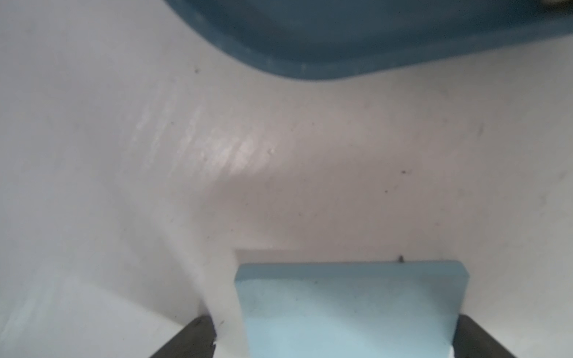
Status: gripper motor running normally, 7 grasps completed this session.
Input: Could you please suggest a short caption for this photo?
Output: Pale blue object at the gripper
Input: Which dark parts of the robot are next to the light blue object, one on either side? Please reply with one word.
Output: Fingers
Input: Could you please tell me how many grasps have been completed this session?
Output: 7 grasps
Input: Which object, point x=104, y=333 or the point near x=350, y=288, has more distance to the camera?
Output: point x=104, y=333
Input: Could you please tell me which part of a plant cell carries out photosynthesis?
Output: The chloroplast
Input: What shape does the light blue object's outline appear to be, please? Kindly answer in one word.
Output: Rectangular
